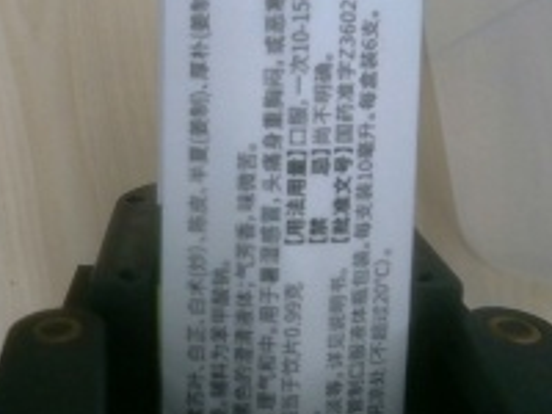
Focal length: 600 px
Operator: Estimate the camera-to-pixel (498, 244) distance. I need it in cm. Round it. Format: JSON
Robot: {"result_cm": 26}
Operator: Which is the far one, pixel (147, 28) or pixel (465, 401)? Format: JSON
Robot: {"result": "pixel (147, 28)"}
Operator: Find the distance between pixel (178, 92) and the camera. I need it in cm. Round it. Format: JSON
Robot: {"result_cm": 7}
